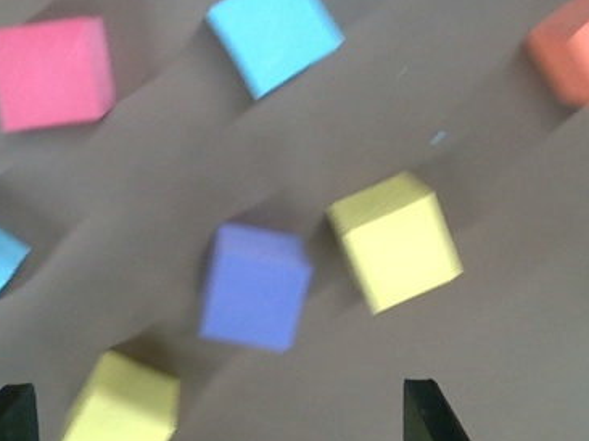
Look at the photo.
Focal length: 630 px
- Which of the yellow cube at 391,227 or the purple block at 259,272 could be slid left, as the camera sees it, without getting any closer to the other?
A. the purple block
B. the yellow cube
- A
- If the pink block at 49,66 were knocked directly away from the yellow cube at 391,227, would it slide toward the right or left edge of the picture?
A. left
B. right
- A
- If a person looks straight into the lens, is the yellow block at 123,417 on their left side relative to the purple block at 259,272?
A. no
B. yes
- A
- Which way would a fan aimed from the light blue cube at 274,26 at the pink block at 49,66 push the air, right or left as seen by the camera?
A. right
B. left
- B
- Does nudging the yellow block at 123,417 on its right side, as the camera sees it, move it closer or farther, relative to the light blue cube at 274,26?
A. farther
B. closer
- A
